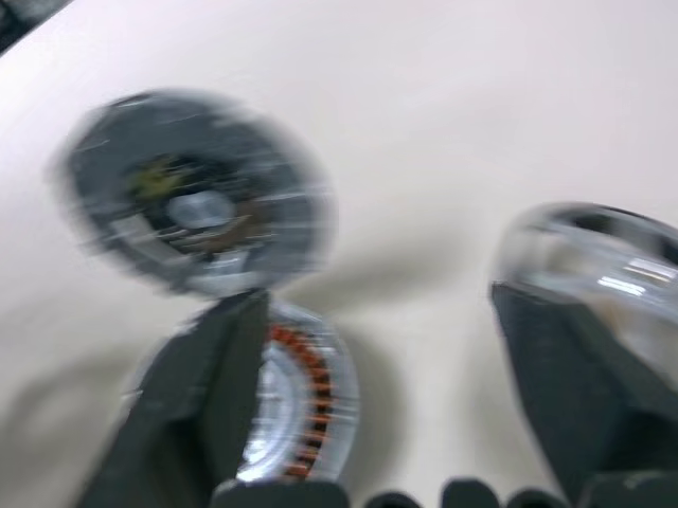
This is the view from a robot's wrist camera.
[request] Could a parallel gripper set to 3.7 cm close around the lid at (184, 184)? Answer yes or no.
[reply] no
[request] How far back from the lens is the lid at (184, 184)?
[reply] 14.2 cm from the camera.
